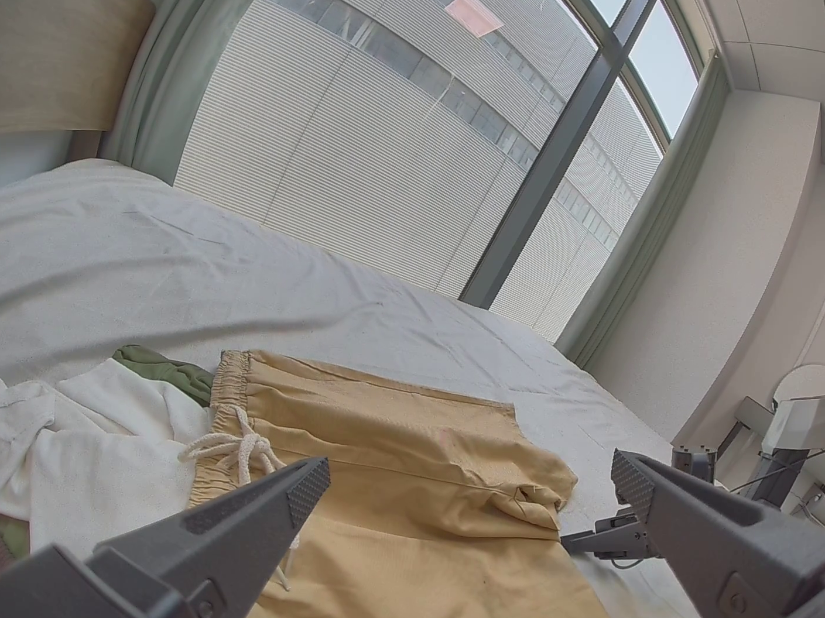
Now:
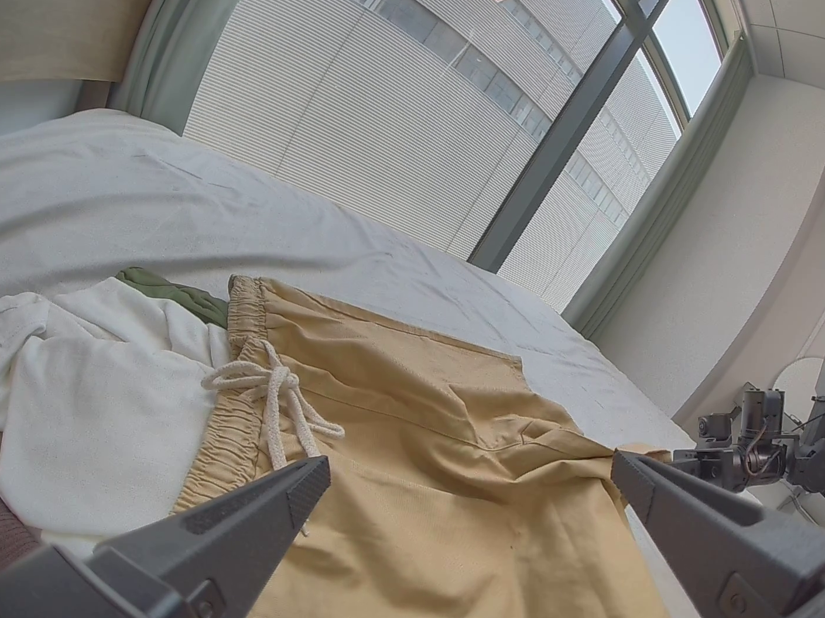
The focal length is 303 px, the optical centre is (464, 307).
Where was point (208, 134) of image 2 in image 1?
[201, 180]
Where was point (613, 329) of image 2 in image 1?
[609, 350]
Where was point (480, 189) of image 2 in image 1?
[469, 222]
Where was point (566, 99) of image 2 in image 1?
[551, 128]
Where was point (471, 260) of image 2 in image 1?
[463, 295]
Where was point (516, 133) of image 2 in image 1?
[503, 162]
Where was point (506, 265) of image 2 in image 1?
[499, 296]
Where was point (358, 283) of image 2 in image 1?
[345, 335]
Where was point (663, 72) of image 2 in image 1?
[640, 96]
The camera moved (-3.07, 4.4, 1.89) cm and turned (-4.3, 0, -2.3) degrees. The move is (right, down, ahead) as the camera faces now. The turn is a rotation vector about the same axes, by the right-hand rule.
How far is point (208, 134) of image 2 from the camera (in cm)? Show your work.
In image 1: (201, 180)
Lens distortion: too large to triangulate
Depth by eye ≈ 73.2 cm
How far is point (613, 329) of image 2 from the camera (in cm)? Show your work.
In image 1: (609, 350)
Lens distortion: too large to triangulate
Depth by eye ≈ 197.3 cm
